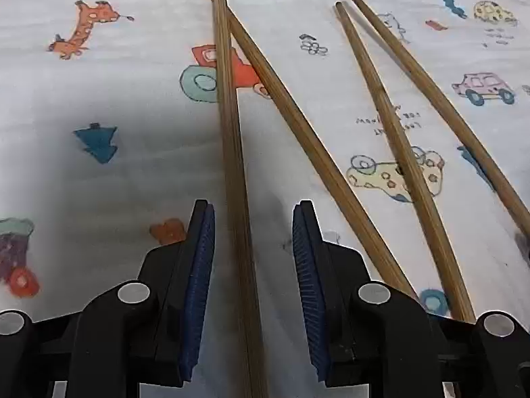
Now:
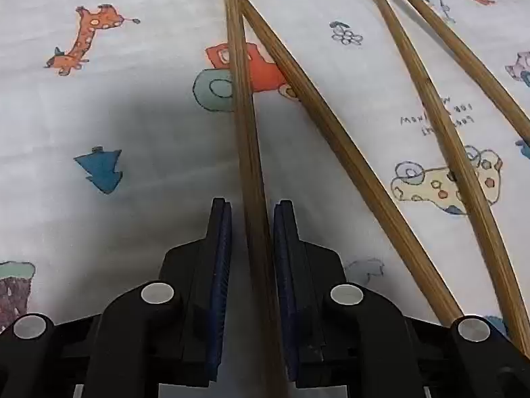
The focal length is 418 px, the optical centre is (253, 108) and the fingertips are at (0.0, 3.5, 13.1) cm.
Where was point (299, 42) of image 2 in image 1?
[271, 48]
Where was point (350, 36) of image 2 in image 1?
[316, 48]
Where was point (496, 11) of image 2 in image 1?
[447, 36]
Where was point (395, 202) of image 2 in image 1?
[351, 187]
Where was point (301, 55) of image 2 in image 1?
[274, 59]
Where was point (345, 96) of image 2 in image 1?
[309, 97]
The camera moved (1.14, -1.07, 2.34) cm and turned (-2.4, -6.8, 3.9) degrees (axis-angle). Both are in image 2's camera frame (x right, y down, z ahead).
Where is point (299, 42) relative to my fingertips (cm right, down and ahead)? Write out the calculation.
Match in image 1: (271, 48)
Lens distortion: small
With the camera's turn undone = (271, 48) rotated by (2.4, 6.8, -3.9) degrees = (317, 26)
Disparity in x = 317 - 299 = 18 px
Pixels from centre = 317 - 253 = 64 px
Depth = (focal length * move right - pixels from centre * move ahead) / disparity = (418 * 1.14 - 64 * 2.34) / 18 = (476.52 - 149.76) / 18 = 326.76 / 18 = 18.2 cm
Right of the camera = (x - centre x) * depth / focal length = (299 - 253) * 18.2 / 418 = 2.0 cm
Down from the camera = (y - centre y) * depth / focal length = (42 - 108) * 18.2 / 418 = -2.9 cm
Offset = (right, down, depth) - fingertips = (2.0, -2.9, 18.2) - (0.0, 3.5, 13.1) = (2.0, -6.4, 5.1) cm
If I closed now, would that point be between the fingertips? no
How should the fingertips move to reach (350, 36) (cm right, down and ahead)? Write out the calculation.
Match in image 1: (316, 48)
Lens distortion: too large to triangulate
Depth ~ 18.2 cm
Right of the camera ~ 4.4 cm
Down from the camera ~ -3.2 cm
Offset = (right, down, depth) - fingertips = (4.4, -3.2, 18.2) - (0.0, 3.5, 13.1) = (4.4, -6.7, 5.1) cm
If I closed now, would that point be between the fingertips? no
